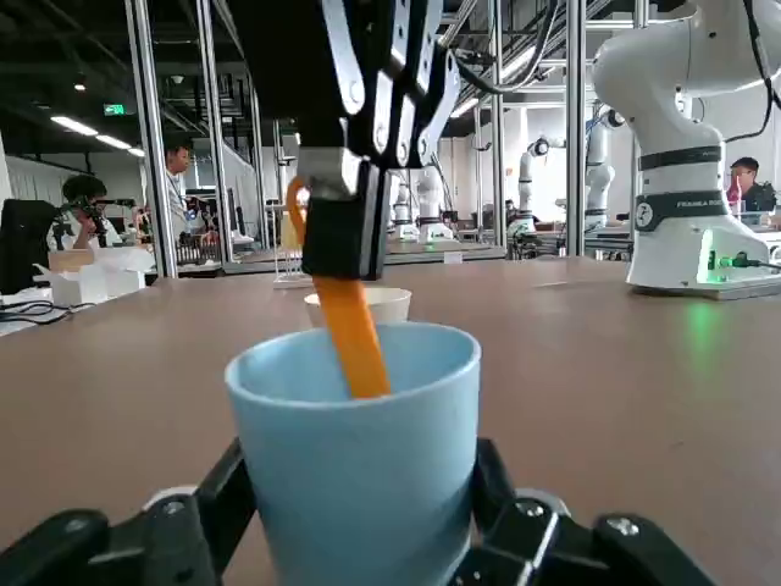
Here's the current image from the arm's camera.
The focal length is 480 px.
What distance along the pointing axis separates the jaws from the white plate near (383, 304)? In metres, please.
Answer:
0.333 m
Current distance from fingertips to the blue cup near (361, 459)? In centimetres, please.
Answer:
5.8 cm
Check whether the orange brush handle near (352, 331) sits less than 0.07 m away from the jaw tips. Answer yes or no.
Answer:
Yes
